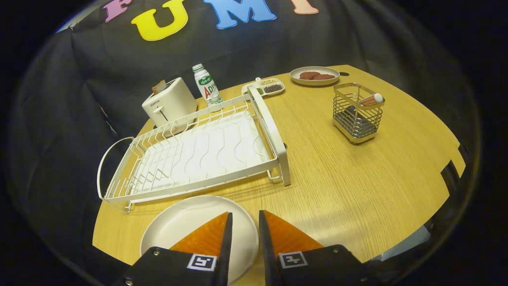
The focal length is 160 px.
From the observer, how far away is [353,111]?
0.28m

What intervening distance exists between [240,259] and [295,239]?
0.13m

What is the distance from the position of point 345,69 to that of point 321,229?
2.659 ft

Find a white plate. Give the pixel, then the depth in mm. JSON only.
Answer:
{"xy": [182, 227], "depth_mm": 216}

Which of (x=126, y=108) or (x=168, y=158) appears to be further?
(x=126, y=108)

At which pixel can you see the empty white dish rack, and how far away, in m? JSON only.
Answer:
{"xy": [201, 154], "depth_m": 0.359}

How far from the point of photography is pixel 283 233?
0.10 metres

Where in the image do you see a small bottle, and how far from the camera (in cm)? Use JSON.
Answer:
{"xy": [206, 84], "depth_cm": 47.1}

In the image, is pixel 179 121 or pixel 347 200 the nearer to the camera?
pixel 347 200

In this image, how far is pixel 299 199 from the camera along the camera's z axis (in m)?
0.23

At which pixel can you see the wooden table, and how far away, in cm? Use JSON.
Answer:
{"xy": [369, 189], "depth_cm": 19.9}

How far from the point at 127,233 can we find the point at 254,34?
106.4 centimetres

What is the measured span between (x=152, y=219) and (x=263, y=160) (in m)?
0.27

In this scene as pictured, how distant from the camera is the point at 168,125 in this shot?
1.453ft

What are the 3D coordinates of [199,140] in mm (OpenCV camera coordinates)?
(-143, -8, 406)

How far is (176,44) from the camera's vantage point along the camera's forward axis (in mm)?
619

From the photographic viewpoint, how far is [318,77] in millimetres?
545

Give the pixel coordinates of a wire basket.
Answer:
(358, 112)

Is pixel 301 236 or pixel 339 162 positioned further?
pixel 339 162

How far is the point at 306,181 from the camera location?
0.25 metres

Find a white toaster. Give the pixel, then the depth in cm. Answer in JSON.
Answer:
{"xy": [169, 103], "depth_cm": 42.7}

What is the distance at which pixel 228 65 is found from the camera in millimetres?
770

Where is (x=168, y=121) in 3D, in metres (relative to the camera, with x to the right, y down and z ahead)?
(-0.272, -0.085, 0.454)
